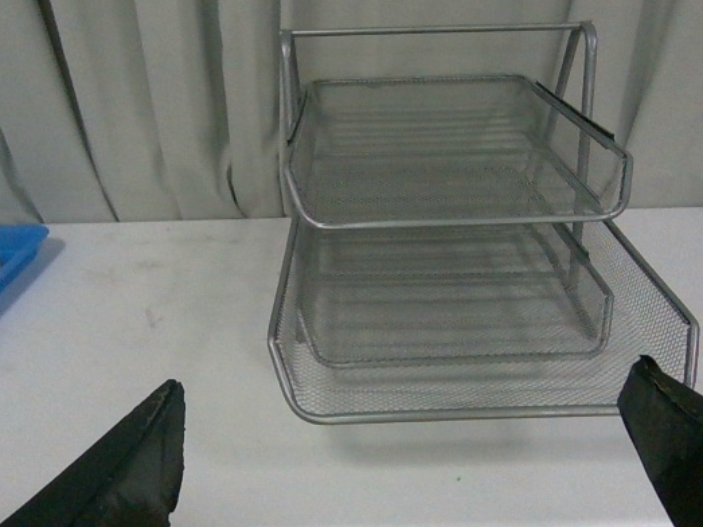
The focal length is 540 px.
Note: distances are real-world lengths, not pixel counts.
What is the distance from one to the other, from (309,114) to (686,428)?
0.55m

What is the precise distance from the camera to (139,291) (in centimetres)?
60.4

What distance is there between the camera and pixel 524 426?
431mm

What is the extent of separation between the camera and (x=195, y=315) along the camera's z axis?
1.852 feet

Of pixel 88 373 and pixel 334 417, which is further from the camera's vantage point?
pixel 88 373

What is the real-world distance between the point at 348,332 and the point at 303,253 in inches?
4.98

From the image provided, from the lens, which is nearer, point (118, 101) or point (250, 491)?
point (250, 491)

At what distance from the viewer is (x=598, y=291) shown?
44.8 centimetres

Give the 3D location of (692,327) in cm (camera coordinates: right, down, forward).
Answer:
(20.8, 3.9, 32.9)

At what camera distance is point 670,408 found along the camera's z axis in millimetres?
86

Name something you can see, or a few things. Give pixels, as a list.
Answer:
- rack (446, 230)

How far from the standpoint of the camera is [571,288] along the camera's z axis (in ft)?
1.72

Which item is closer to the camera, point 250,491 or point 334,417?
point 334,417

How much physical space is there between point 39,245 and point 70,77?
0.21 metres

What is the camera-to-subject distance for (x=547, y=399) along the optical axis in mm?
313

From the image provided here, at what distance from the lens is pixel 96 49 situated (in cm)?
59.5

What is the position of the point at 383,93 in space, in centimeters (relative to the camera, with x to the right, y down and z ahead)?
(4.0, -21.2, 66.7)

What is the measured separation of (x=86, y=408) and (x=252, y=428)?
5.90 inches
